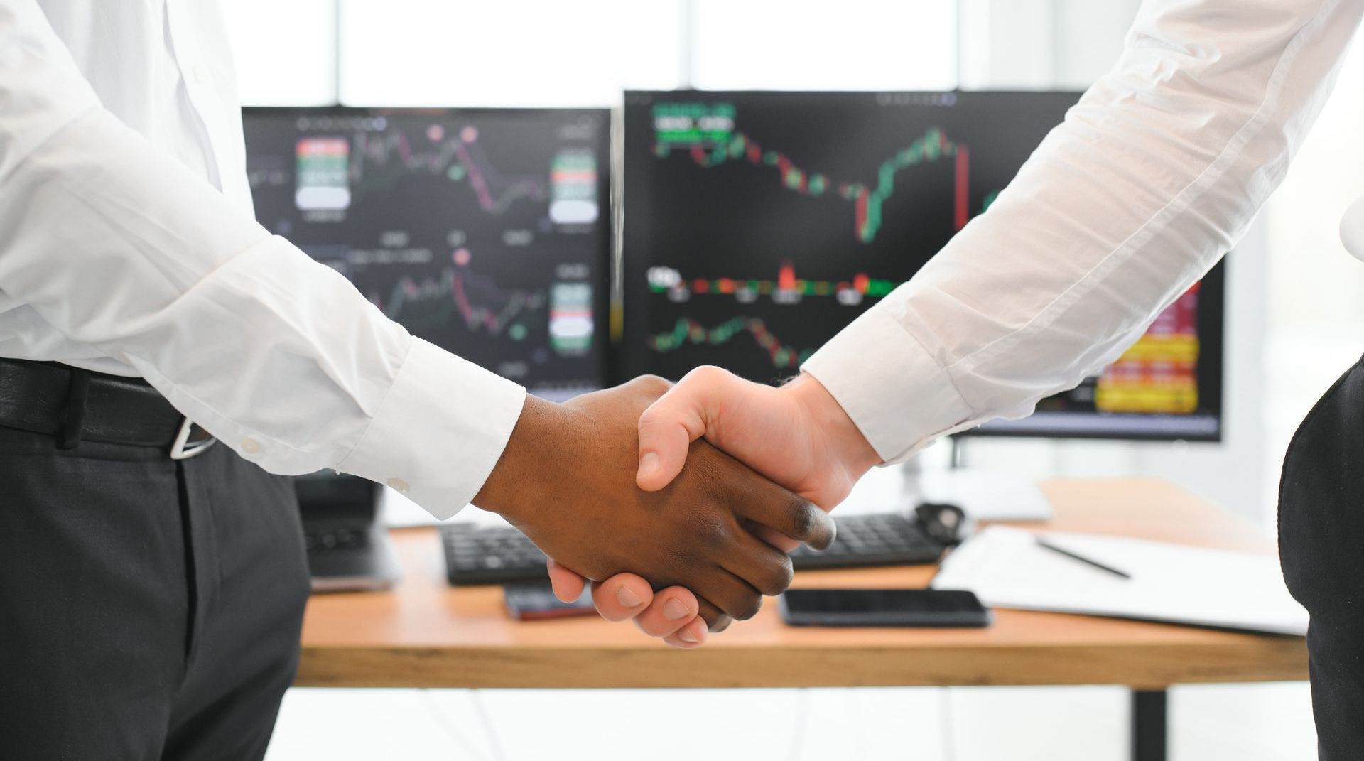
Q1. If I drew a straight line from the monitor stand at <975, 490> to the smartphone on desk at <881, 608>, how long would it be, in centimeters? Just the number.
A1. 36.5

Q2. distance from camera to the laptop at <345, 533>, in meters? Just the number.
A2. 1.203

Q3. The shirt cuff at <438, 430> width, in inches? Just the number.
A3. 3.7

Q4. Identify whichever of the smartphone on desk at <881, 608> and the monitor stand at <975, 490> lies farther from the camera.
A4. monitor stand

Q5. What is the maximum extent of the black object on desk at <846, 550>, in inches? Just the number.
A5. 15.9

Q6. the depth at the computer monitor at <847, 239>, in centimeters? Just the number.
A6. 133.0

